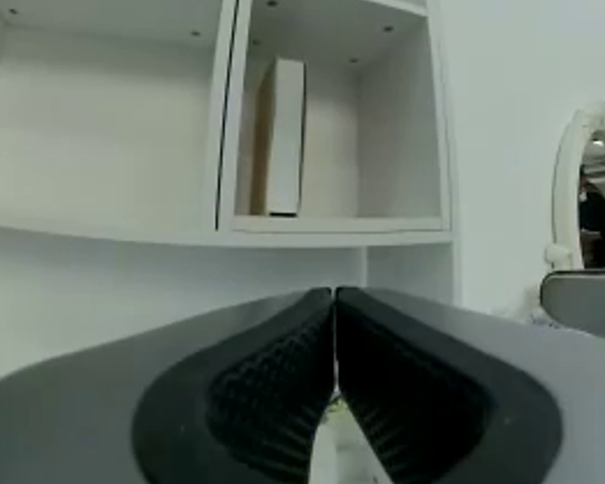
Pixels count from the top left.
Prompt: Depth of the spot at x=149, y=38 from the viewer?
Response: 497 millimeters

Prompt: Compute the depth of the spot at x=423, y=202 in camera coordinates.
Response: 463 millimeters

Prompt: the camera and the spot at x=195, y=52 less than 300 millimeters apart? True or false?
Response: false

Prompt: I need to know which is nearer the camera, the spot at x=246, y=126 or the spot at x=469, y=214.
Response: the spot at x=246, y=126

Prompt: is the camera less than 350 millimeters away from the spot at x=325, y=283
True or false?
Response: false

